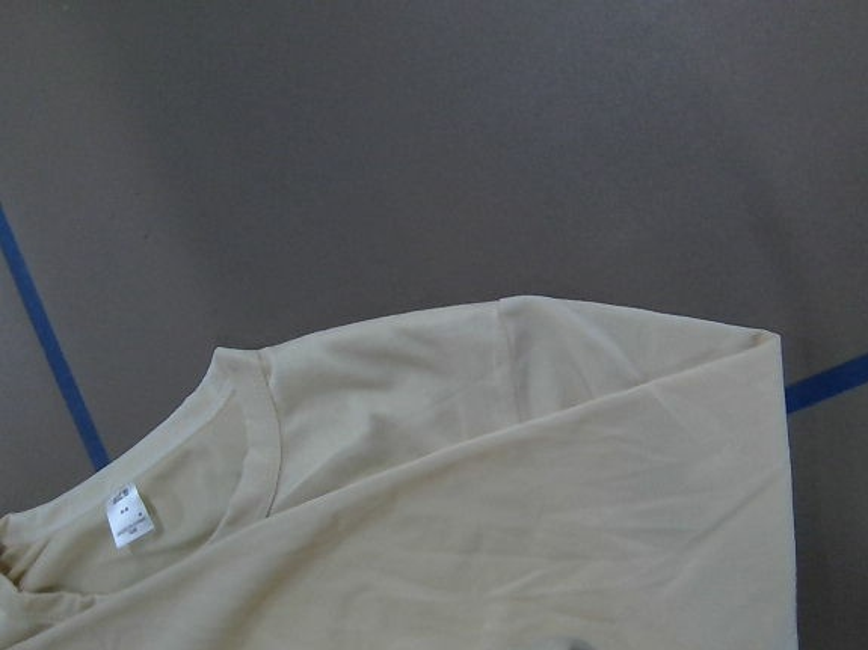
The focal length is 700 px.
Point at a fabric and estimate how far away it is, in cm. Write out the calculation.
Position in the image: (403, 493)
Endpoints: (33, 508), (790, 510)
Span in the image = √((790 - 33)² + (510 - 508)²) = 757 px
Physical span ≈ 35.3 cm
Depth = focal length × physical span / span in the image = 700 × 35.3 / 757 = 32.6 cm
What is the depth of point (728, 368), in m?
0.268
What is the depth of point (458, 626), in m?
0.300
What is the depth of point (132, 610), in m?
0.337
